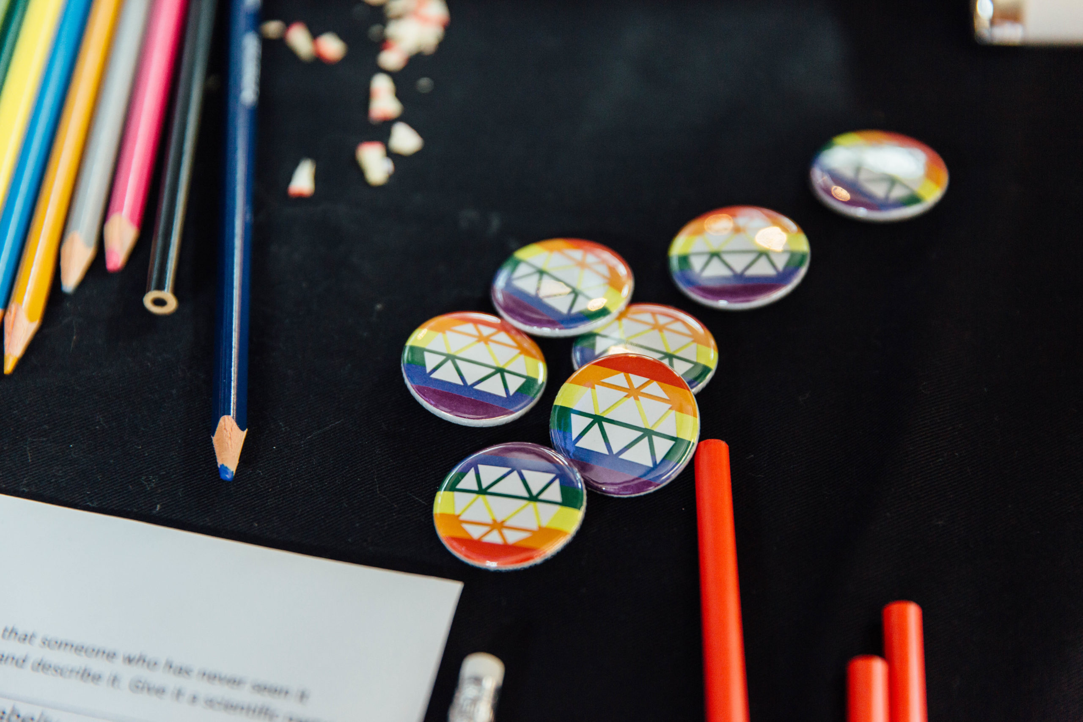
(1) Tell me if the circular pin badge at pixel (509,506) would slide into a 2.1 cm opening without touching the sides. Answer yes or no.
Solution: no
(2) Edge to edge, how wide is the sharpened pencil tip at pixel (227,446)? Answer in a sentence.
Solution: The physical width of the sharpened pencil tip at pixel (227,446) comes out to 0.8 cm.
(3) What distance is the sharpened pencil tip at pixel (227,446) from the camera at? Answer in a sentence.
Solution: The distance from the camera to the sharpened pencil tip at pixel (227,446) is 22.2 cm.
